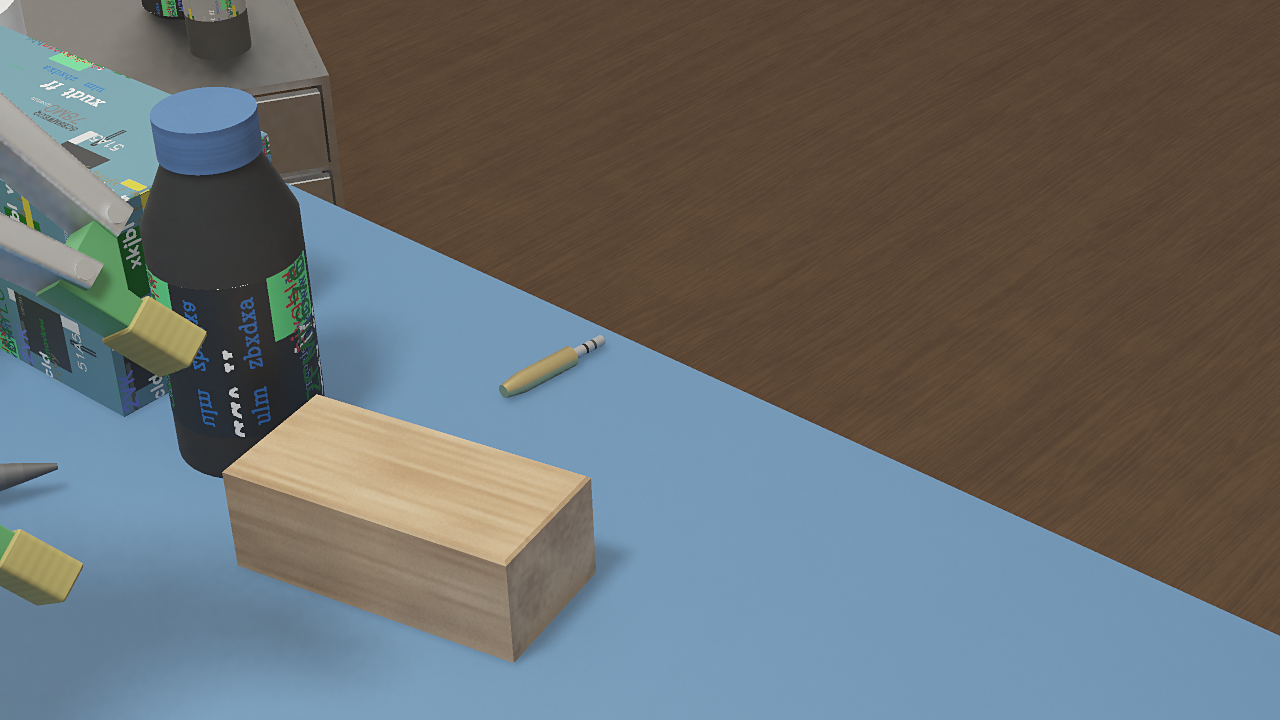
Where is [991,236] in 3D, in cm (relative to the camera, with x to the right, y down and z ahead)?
(43.8, -15.4, 265.1)

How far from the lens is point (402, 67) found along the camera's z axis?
3133 mm

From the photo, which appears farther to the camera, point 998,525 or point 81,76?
point 81,76

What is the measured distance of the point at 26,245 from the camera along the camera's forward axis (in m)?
0.458

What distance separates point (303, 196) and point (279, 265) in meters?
0.187

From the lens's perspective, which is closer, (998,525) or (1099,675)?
(1099,675)

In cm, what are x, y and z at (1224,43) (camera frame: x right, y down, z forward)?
(85.5, -46.3, 311.3)

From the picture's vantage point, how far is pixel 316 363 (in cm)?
64.2

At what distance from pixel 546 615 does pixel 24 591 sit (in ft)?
0.521

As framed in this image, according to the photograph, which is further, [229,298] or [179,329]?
[229,298]

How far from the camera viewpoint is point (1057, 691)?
0.550 metres

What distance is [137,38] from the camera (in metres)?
2.109

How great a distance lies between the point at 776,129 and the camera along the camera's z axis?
2.922 meters

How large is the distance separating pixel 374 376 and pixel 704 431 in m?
0.112

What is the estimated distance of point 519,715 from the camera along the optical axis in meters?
0.549

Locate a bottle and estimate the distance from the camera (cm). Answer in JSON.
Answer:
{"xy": [228, 275], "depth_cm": 60.4}

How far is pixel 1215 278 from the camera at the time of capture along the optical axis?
8.360 ft

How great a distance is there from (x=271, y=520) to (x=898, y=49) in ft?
8.657
